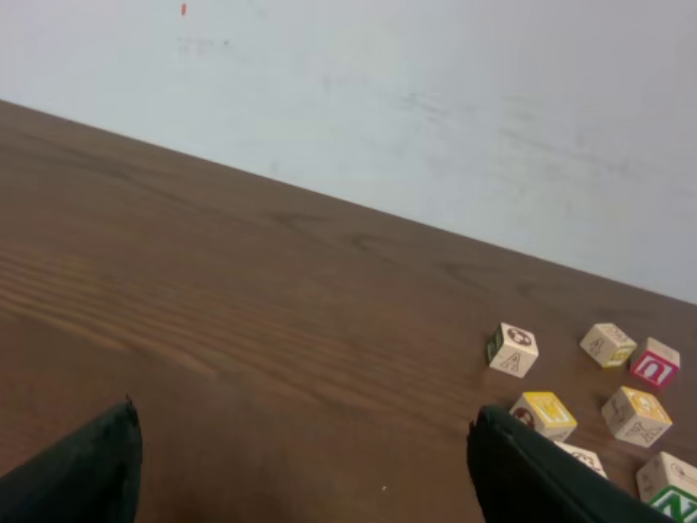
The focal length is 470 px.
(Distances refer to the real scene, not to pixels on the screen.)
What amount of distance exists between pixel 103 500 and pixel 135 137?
1.896 feet

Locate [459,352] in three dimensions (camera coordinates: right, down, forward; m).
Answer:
(0.095, 0.079, 0.420)

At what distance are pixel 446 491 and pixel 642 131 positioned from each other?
0.48 meters

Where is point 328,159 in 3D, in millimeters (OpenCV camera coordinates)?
(-26, -126, 581)

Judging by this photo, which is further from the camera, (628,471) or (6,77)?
(6,77)

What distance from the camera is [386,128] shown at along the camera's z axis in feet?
1.84

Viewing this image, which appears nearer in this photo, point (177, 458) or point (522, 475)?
point (522, 475)

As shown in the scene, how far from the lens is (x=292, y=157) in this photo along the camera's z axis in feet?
1.91

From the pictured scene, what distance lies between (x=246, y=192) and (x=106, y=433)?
48.6 cm

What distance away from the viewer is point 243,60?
526 mm

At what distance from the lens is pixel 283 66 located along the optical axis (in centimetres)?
52.8

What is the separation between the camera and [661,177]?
587 millimetres

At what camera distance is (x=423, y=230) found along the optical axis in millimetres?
607

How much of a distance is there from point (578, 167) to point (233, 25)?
43.2 cm

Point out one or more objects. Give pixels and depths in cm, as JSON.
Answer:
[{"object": "green-marked block", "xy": [678, 484], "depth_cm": 32.3}, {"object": "pale wall", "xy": [421, 100], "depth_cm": 54.6}]

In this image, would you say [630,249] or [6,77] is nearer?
[6,77]

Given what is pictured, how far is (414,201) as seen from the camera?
605 millimetres

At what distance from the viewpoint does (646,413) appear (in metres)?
0.38
